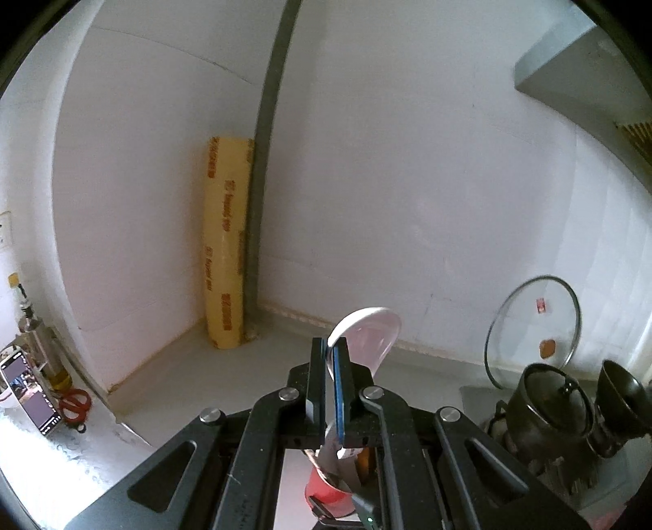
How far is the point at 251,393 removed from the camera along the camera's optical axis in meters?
0.433

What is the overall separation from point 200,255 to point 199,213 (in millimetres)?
93

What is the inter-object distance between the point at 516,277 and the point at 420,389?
0.348 metres

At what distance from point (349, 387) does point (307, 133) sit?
1.746 feet

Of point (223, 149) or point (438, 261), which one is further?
point (438, 261)

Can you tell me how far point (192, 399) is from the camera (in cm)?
37.8

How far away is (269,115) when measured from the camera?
0.398 metres

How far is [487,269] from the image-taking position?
48.3 cm

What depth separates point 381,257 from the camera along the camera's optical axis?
537 mm

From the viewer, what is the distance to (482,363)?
55.1 centimetres

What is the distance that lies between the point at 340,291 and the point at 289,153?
0.339m

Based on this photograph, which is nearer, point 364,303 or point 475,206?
point 475,206

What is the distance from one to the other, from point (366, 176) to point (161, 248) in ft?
1.375

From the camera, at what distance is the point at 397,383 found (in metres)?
0.527

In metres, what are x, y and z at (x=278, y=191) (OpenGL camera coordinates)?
(-0.112, 0.201, -0.540)

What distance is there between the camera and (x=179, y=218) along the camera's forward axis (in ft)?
1.293

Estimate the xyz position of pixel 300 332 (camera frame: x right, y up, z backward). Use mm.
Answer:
(-68, -134, -632)

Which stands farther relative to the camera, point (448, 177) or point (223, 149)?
point (448, 177)

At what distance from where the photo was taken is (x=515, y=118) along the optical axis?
1.100 ft

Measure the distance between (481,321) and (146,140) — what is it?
2.506ft

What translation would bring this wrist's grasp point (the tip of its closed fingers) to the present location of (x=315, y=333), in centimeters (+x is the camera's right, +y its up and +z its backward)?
(-3.0, -9.8, -49.2)

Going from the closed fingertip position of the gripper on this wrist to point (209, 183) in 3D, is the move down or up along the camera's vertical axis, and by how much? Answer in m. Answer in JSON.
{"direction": "up", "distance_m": 0.207}

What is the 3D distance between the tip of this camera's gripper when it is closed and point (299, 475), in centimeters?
31.3

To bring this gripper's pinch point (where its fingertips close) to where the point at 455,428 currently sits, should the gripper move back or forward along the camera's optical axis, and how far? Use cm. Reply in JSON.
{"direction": "back", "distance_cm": 7.5}

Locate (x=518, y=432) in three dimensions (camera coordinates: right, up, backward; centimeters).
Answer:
(32.8, -26.2, -27.8)
